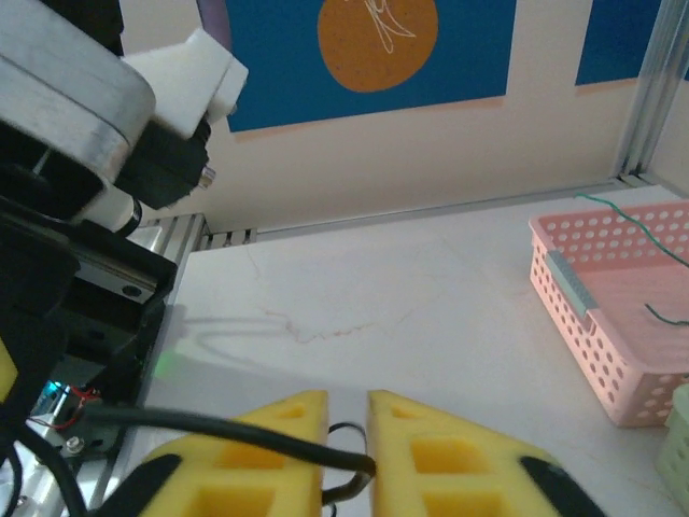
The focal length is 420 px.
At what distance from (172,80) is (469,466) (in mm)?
97

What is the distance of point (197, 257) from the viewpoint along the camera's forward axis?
0.594 meters

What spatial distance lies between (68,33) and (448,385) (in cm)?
37.9

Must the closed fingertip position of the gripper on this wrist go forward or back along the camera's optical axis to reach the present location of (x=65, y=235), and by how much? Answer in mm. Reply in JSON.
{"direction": "forward", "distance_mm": 34}

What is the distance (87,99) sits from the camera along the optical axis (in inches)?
2.89

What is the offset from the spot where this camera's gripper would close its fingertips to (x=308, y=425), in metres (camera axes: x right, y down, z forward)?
(-0.007, -0.004, -0.020)

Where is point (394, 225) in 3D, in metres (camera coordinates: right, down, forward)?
(0.075, -0.047, 0.609)

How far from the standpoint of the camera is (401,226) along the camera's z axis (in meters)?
0.605

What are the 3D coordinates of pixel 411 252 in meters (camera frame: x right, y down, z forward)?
(0.090, -0.008, 0.553)

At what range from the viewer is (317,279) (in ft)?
1.738

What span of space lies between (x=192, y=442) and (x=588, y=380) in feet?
1.308

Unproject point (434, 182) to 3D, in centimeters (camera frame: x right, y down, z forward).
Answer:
(15.3, -12.6, 70.2)

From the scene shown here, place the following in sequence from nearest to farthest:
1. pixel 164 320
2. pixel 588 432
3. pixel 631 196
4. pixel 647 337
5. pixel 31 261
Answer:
1. pixel 31 261
2. pixel 588 432
3. pixel 647 337
4. pixel 164 320
5. pixel 631 196

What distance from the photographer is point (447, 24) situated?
0.564 metres

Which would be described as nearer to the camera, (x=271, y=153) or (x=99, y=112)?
(x=99, y=112)

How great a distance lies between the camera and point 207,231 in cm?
68.9

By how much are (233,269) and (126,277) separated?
431mm

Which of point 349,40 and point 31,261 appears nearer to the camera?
point 31,261

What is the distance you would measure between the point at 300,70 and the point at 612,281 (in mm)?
467

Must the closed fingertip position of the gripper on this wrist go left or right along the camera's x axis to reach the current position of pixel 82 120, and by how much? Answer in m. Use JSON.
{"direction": "left", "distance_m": 0.046}

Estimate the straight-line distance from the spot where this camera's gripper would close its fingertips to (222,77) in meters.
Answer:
0.085

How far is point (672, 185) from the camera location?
645 millimetres

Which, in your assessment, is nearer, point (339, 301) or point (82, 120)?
point (82, 120)

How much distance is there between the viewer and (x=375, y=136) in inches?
25.34

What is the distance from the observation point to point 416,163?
2.223 feet

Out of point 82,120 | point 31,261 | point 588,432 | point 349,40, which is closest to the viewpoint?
point 82,120
